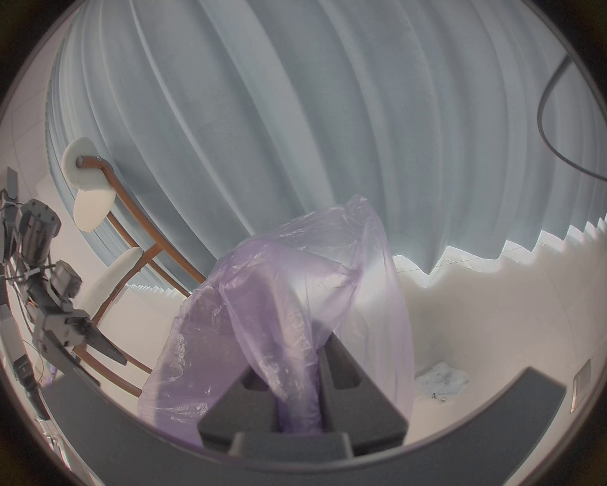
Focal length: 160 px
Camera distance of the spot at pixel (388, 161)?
30.9 centimetres

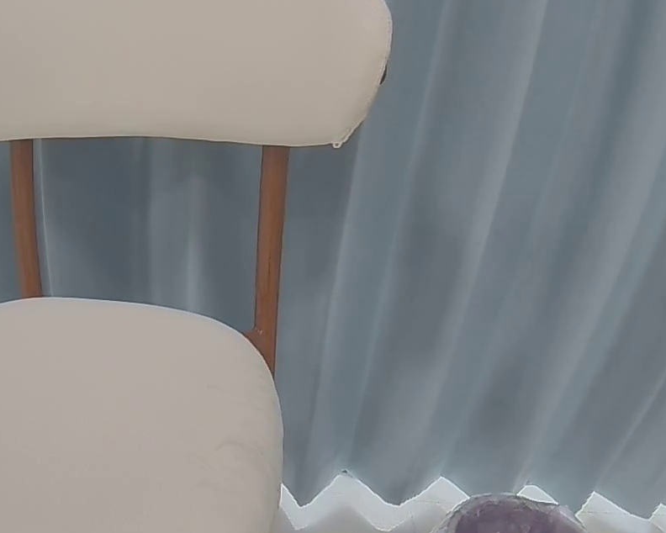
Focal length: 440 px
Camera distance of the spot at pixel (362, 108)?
35.0 centimetres

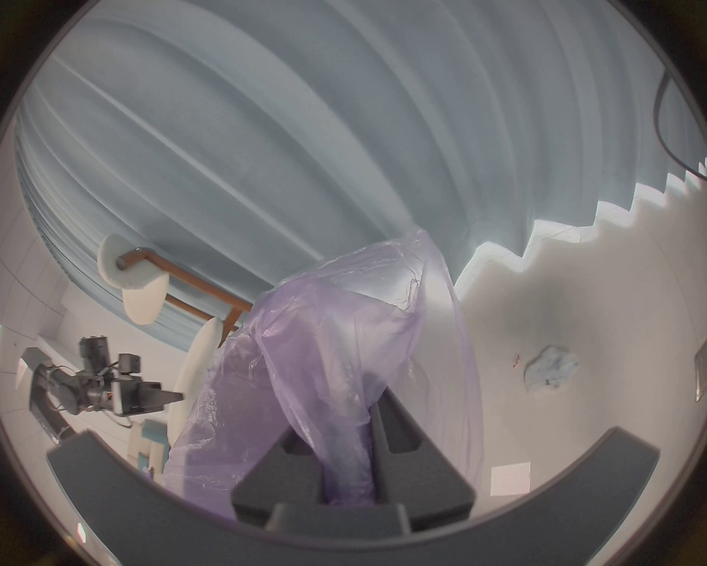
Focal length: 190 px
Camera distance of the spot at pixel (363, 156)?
27.0 centimetres

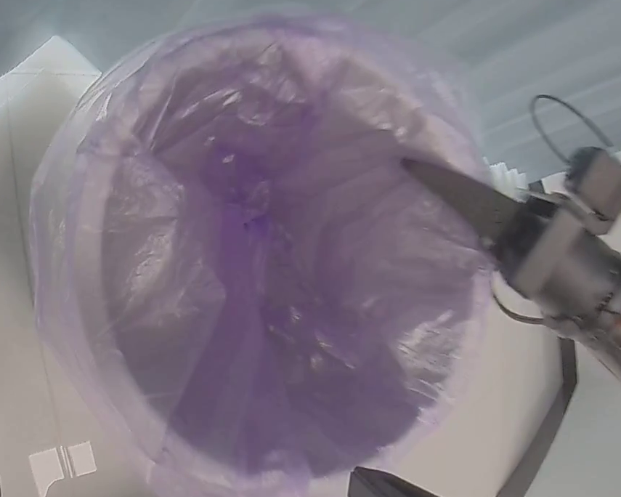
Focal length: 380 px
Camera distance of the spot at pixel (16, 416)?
32.5 centimetres

